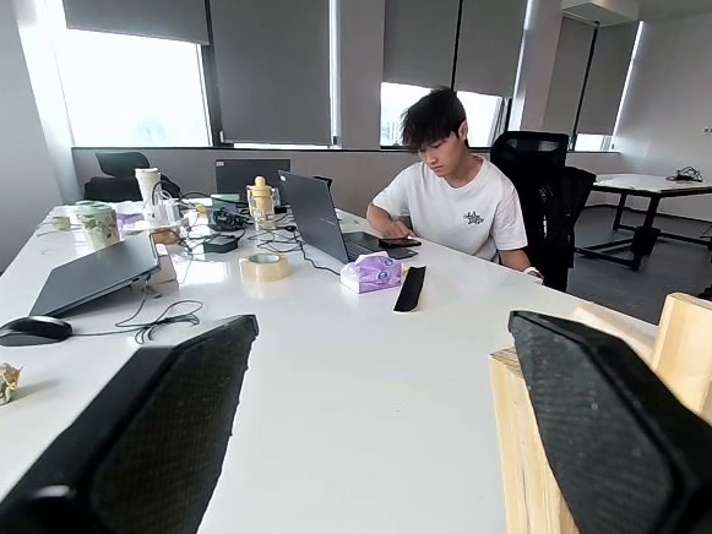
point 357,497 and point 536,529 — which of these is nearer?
point 536,529

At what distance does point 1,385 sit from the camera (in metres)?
0.46

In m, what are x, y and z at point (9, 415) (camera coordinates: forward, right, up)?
(0.453, -0.422, -0.182)

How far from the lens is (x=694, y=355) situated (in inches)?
9.63

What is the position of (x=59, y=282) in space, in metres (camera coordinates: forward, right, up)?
(0.812, -0.626, -0.035)

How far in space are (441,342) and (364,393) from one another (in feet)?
0.64

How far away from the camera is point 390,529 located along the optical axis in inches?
12.49

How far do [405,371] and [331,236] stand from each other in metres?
0.53

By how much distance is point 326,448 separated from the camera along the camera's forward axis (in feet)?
1.33

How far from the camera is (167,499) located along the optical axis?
6.1cm

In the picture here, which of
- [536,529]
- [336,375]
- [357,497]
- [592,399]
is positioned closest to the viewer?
[592,399]

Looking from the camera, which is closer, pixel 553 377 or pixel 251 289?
pixel 553 377

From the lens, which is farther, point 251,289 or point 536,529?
point 251,289

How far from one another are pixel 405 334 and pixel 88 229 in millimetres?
832

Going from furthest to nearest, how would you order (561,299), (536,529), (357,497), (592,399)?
(561,299), (357,497), (536,529), (592,399)

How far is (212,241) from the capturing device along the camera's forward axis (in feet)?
3.69

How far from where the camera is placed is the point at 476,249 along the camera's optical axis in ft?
4.21

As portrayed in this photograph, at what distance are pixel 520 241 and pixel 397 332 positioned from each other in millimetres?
772

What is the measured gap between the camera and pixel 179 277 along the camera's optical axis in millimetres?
910

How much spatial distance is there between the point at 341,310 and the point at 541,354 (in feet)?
2.21

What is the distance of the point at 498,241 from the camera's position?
1252mm

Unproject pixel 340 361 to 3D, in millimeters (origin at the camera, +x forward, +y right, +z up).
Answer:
(571, -25, -149)

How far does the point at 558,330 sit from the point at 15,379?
2.118ft
